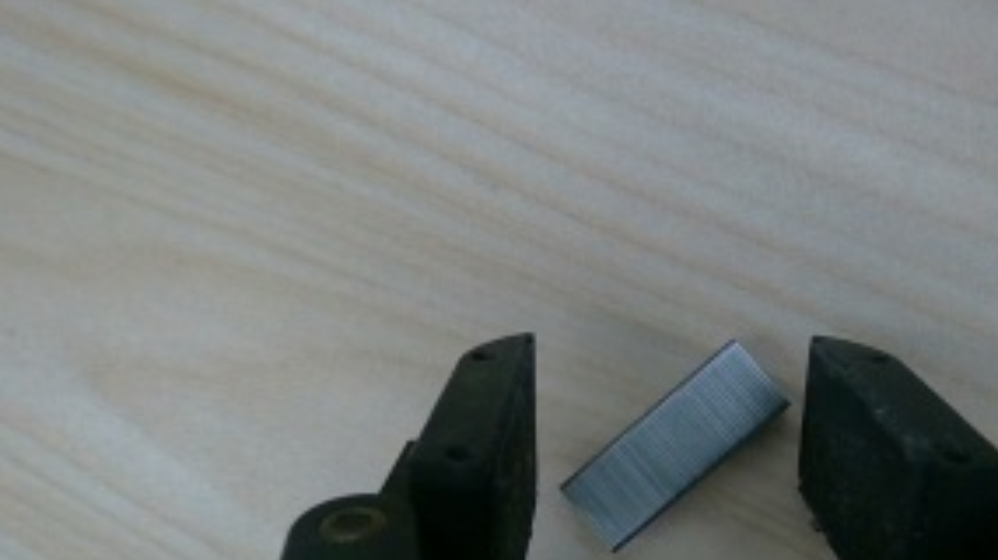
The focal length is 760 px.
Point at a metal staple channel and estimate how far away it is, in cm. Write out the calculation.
Position in the image: (726, 400)
Opposite edges: (589, 517), (763, 370)
Apparent size = √((763 − 589)² + (517 − 370)²) = 228 px
Real size ≈ 3.3 cm
Distance = focal length × real size / apparent size = 760 × 3.3 / 228 = 11.0 cm
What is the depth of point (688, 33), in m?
0.124
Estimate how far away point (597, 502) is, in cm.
11.2
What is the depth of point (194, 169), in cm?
13.1
